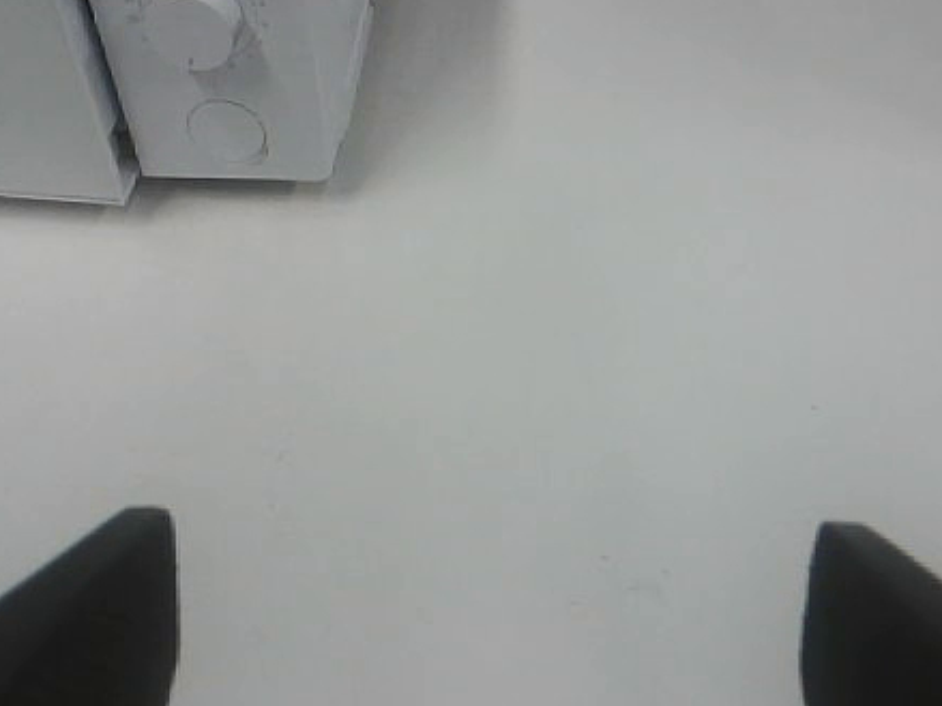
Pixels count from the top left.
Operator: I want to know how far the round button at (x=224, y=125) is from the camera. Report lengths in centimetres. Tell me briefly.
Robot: Close to 48.4 cm.
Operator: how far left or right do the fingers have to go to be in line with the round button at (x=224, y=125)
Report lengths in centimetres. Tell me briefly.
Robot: About 11.8 cm left, I think.
